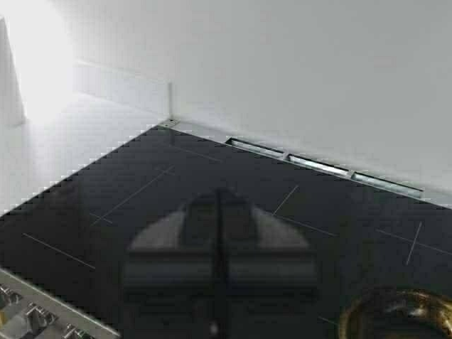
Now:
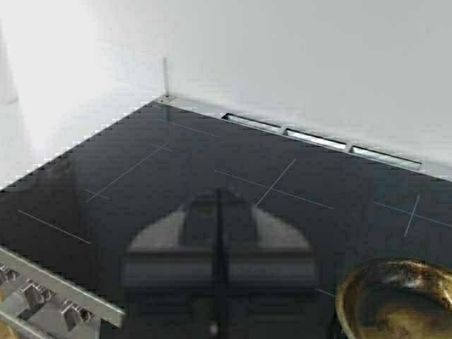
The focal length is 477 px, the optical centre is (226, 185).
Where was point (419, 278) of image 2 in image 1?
[421, 307]
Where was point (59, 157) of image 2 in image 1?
[65, 180]
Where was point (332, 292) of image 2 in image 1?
[334, 320]
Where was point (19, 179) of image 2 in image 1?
[25, 202]
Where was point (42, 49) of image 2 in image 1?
[50, 72]
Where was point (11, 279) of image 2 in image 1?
[14, 302]
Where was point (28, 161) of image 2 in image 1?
[34, 184]
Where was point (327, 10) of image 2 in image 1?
[330, 40]
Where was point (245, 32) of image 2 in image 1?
[250, 59]
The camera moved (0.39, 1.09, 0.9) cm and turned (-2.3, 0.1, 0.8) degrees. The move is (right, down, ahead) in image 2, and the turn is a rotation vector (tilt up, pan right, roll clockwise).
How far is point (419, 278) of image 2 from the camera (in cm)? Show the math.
Match in image 1: (421, 307)
Lens distortion: small
Corrected for the turn = (421, 307) rotated by (2.3, -0.1, -0.8) degrees = (420, 284)
Disparity in y = 284 - 278 = 6 px, too small to triangulate
Estimated depth: about 65.1 cm
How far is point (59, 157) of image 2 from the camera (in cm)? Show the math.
Match in image 1: (65, 180)
Lens distortion: small
Corrected for the turn = (65, 180) rotated by (2.3, -0.1, -0.8) degrees = (64, 163)
Disparity in y = 163 - 157 = 6 px, too small to triangulate
Estimated depth: about 87.2 cm
